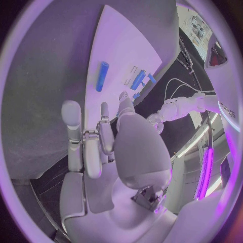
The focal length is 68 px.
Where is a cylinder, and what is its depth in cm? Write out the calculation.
Pixel: (103, 75)
Edges: (97, 91), (105, 62)
Apparent span = √((105 - 97)² + (91 - 62)²) = 30 px
Real span ≈ 4.9 cm
Distance from the camera = focal length × real span / apparent span = 68 × 4.9 / 30 = 11.1 cm
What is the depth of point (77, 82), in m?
0.100
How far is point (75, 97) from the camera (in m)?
0.121
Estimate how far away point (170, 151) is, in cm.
97.0
